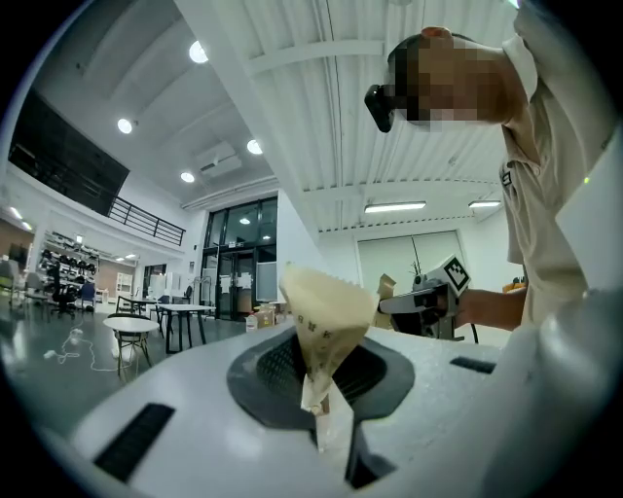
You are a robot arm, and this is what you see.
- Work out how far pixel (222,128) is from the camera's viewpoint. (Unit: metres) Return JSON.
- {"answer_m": 3.55}
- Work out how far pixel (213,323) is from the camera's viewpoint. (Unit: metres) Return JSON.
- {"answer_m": 3.68}
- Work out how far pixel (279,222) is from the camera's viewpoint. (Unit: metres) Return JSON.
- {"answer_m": 4.72}
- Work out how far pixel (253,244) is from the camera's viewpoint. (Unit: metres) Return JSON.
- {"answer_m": 4.95}
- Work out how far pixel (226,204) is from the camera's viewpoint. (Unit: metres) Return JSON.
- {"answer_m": 5.49}
